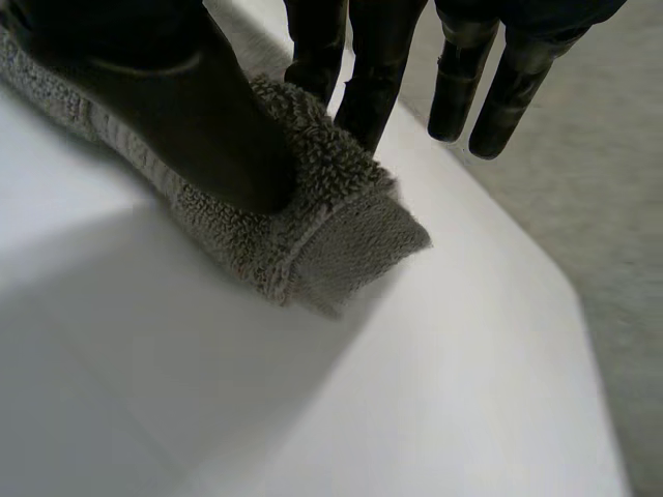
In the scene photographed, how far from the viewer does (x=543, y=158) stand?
52.5 centimetres

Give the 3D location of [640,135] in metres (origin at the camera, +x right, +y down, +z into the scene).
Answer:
(0.367, -0.129, 0.475)

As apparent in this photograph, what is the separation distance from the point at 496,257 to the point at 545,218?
6.96 inches

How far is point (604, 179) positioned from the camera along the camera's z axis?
19.81 inches

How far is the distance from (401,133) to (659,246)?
351mm

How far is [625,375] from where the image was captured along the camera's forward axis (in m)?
0.563

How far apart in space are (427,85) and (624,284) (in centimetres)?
37.0

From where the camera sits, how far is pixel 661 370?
54.2 centimetres

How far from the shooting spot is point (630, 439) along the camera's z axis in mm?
586

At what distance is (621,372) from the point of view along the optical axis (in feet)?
1.849

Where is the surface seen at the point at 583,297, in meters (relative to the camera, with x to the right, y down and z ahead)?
(0.350, 0.072, 0.554)

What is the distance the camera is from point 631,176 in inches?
19.32

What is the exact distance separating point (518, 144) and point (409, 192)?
0.785 feet

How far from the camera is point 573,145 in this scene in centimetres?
50.6

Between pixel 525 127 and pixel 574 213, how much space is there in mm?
129

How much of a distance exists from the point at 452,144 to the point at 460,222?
0.187 metres

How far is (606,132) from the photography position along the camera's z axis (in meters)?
0.487

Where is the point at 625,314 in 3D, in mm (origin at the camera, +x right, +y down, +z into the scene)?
(397, 92, 539)
